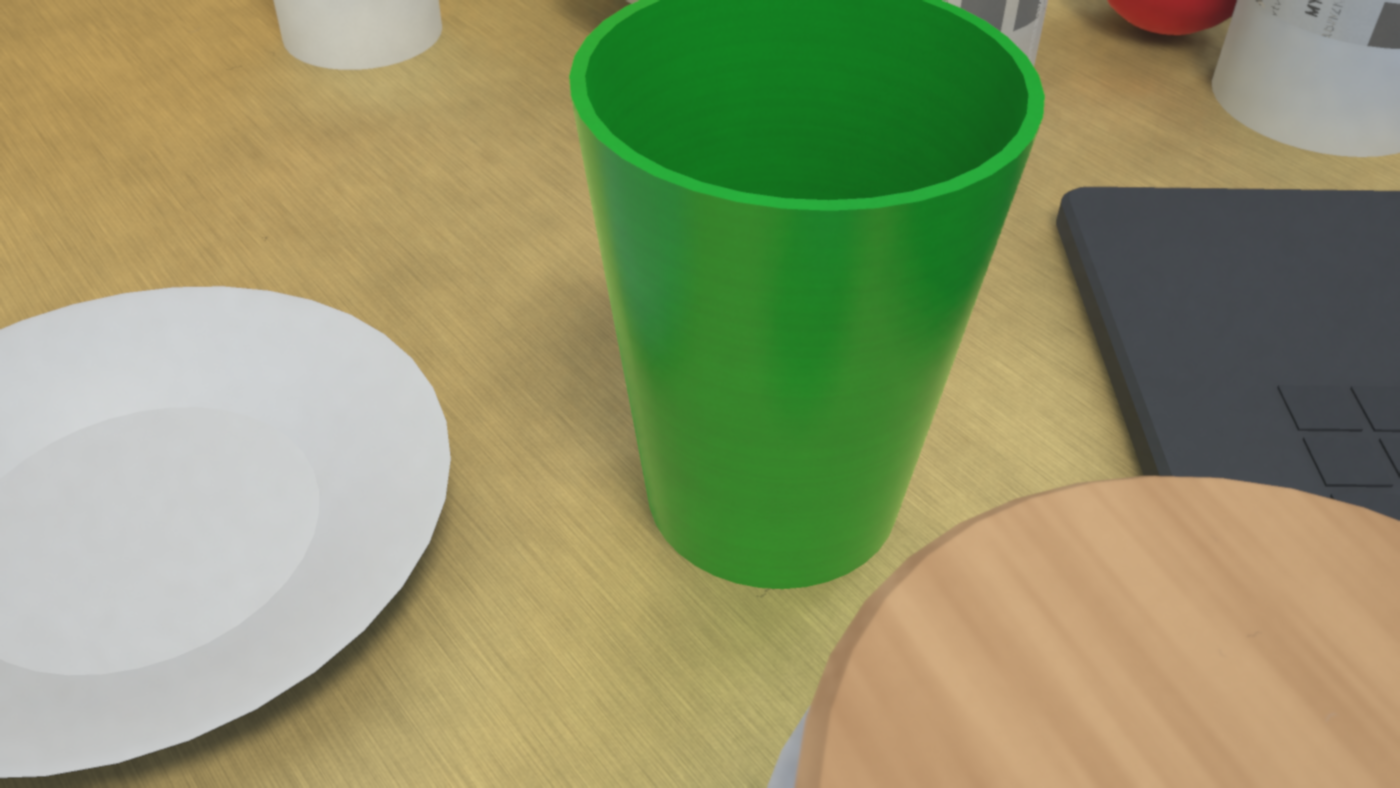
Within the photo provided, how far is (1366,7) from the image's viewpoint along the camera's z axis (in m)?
0.404

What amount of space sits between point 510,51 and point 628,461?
0.725 ft

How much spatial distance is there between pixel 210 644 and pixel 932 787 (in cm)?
21.5

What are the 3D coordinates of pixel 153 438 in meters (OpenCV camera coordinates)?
(-0.138, 0.011, 0.323)

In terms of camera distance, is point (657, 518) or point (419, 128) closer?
point (657, 518)

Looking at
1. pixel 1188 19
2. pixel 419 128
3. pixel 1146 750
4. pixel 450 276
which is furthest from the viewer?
pixel 1188 19

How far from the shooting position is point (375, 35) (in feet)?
1.521

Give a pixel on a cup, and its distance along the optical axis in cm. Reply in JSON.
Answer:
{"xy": [786, 297], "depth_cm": 22.4}

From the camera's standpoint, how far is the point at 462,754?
0.263 meters

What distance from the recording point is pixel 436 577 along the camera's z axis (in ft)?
0.974

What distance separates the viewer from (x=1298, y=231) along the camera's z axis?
383 mm

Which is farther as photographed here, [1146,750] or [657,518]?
[657,518]

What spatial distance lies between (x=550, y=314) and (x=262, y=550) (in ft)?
0.359

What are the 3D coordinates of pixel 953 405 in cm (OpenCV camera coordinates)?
(6.8, 0.3, 34.3)

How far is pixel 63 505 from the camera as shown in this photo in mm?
306

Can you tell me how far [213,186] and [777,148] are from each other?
21.2 cm

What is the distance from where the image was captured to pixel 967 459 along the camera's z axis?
1.075ft

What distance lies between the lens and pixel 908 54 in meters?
0.273
